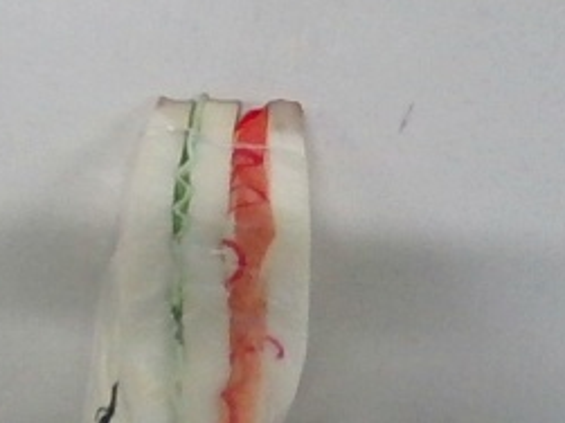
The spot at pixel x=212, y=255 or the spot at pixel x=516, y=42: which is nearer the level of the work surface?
spot at pixel x=516, y=42
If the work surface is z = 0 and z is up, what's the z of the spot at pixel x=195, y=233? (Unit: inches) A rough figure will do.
2
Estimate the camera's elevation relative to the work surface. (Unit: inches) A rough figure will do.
11
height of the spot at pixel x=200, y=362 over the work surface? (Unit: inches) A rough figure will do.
2
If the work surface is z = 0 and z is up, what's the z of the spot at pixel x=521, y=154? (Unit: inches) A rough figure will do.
0
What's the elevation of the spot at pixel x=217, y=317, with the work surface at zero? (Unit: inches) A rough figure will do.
2
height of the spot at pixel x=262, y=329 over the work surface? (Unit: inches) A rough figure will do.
2
